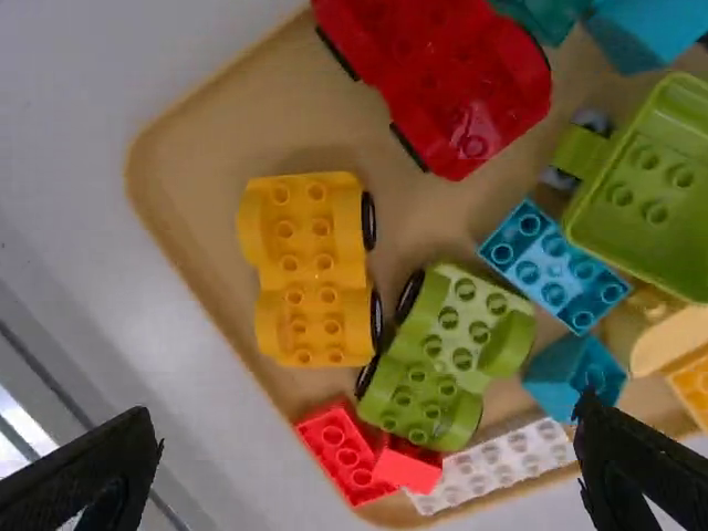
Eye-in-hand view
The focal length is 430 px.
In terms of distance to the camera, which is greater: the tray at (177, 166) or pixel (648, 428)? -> the tray at (177, 166)
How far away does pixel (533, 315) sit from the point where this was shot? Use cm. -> 20 centimetres
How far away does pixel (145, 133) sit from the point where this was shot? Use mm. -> 208 millimetres
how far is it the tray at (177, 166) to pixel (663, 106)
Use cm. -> 21 centimetres
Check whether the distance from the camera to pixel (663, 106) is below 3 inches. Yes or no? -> no
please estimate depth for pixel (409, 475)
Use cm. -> 22 centimetres
